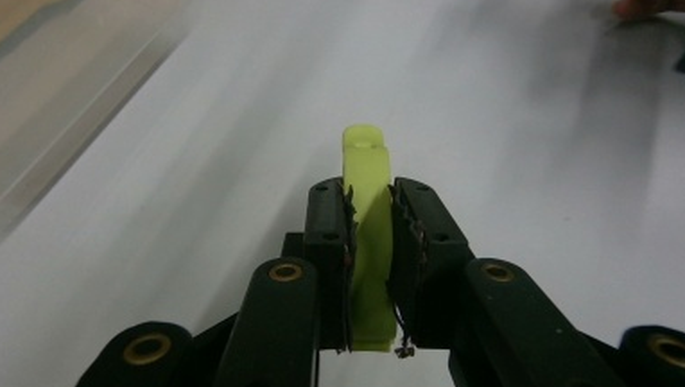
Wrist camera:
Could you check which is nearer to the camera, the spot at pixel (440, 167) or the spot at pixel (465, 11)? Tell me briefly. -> Looks like the spot at pixel (440, 167).
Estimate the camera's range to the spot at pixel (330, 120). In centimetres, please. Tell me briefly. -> Around 18.3 centimeters.
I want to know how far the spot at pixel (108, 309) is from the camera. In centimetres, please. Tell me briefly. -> About 13.4 centimeters from the camera.
